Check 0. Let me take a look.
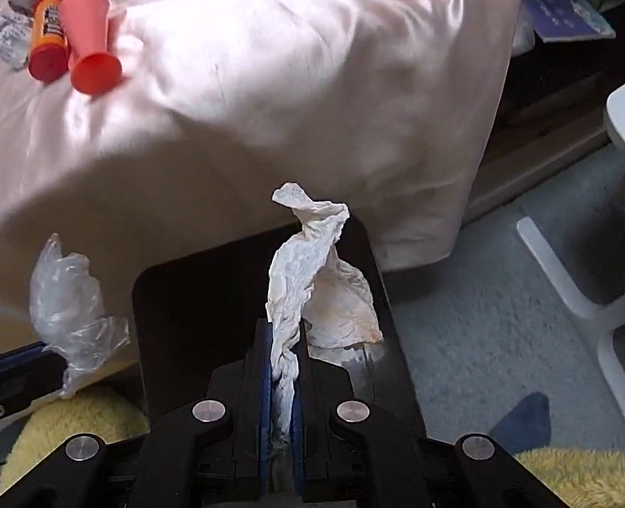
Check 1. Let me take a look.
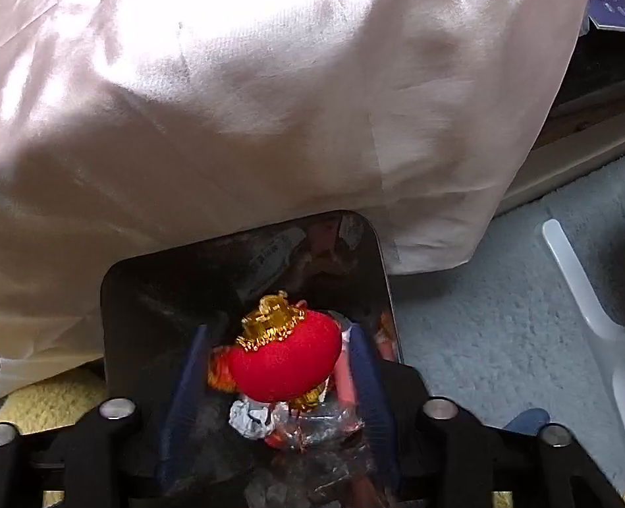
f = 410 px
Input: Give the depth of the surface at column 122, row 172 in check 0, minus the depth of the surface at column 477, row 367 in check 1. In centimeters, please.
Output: -24.4
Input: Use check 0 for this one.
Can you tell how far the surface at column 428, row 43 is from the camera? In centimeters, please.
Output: 18.4
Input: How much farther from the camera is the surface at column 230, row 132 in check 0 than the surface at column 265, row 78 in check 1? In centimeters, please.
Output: 6.2
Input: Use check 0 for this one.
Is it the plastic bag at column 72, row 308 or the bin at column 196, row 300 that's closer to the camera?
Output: plastic bag
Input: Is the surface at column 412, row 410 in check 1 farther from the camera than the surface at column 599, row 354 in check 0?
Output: No.
